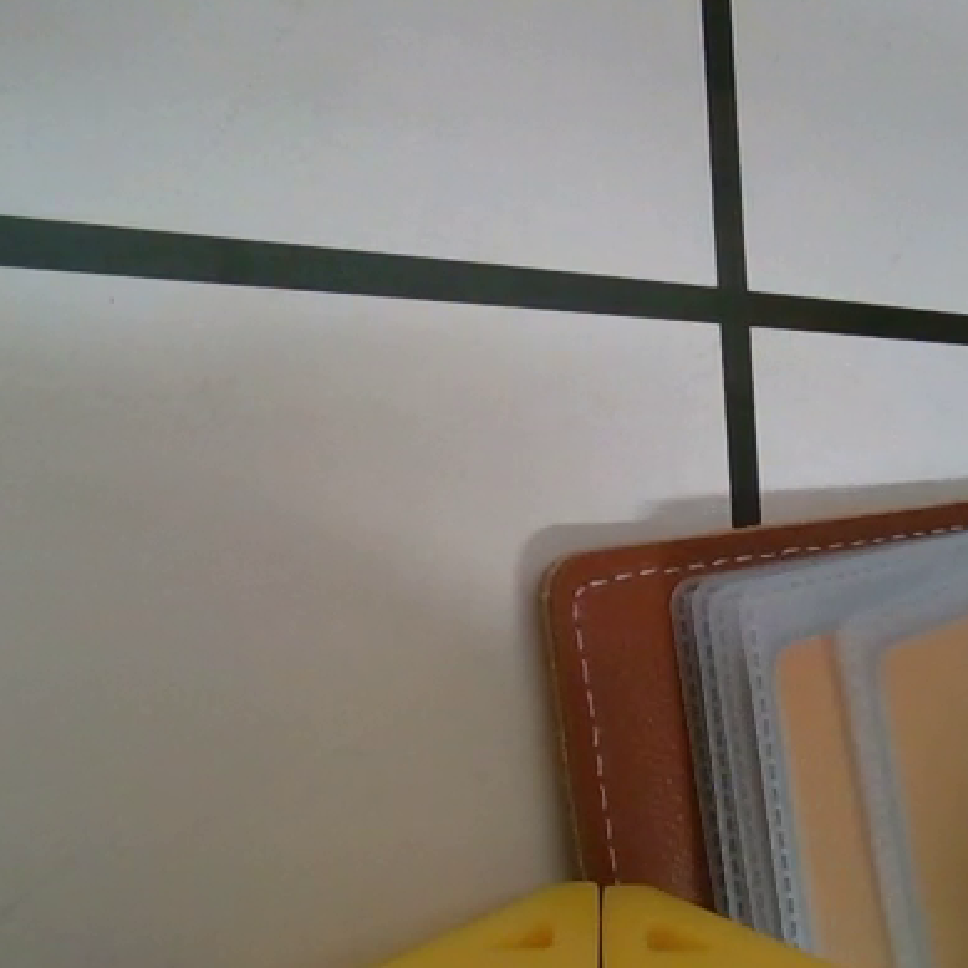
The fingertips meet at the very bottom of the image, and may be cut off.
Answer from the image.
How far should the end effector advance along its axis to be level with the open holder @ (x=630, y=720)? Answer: Still 0.3 in.
